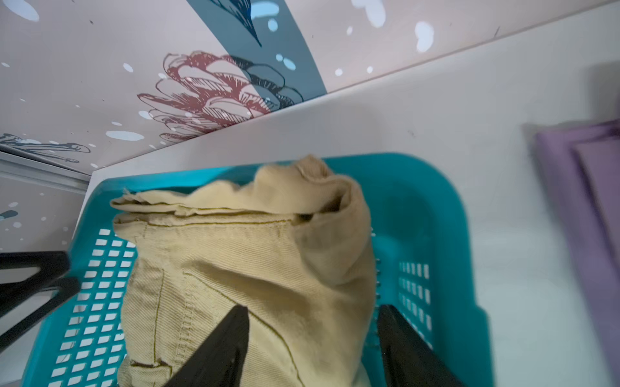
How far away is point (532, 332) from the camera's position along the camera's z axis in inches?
5.68

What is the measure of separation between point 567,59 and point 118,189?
1.350 feet

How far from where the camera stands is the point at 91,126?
1.200 feet

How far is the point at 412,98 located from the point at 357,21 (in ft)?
0.298

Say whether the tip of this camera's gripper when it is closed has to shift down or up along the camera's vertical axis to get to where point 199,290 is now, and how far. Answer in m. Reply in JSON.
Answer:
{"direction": "down", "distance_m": 0.022}

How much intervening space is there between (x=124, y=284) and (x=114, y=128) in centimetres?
26.8

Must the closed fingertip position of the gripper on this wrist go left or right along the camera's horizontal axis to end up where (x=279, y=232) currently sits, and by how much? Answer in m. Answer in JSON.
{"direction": "left", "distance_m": 0.020}

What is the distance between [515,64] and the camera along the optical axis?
0.193m

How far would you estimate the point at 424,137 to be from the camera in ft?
0.687

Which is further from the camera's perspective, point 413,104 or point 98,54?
point 98,54

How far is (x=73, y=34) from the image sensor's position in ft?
0.761

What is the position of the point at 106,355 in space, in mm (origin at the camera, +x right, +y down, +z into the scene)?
(-209, 157, 222)

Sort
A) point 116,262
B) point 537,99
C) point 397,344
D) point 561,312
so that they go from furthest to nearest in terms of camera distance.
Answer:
point 116,262, point 537,99, point 561,312, point 397,344

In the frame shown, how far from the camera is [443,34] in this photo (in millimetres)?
222

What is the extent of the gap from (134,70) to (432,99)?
35.0 cm

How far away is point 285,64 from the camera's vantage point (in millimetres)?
256

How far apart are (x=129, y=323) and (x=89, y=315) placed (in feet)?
0.195

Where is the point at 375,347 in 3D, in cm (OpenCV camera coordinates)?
(5.1, 11.3, 16.9)

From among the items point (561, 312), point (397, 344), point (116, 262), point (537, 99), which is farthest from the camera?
point (116, 262)

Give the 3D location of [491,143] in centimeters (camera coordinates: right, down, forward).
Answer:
(15.4, -3.8, 18.4)

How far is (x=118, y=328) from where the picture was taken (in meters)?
0.232

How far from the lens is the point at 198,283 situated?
171 millimetres

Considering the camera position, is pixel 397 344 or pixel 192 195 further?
pixel 192 195

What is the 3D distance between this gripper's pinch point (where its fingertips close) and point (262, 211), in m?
0.074

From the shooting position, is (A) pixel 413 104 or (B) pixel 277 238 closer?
(B) pixel 277 238

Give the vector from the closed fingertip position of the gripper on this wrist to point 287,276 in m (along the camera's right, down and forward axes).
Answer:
(-0.015, 0.000, 0.045)

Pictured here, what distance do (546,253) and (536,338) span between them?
5.3cm
